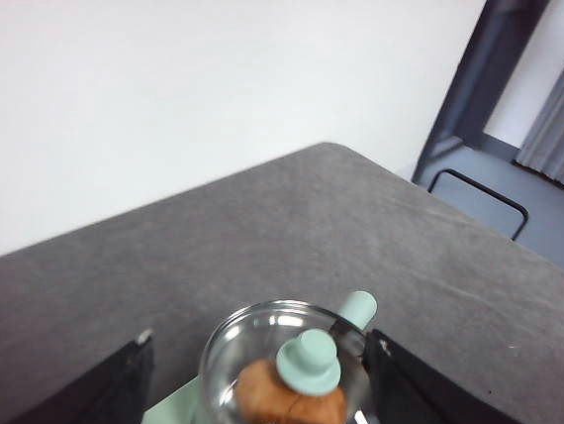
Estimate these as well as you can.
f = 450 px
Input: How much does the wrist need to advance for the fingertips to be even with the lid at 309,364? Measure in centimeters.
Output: 16.5 cm
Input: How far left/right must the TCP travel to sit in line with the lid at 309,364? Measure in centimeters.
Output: 3.4 cm to the right
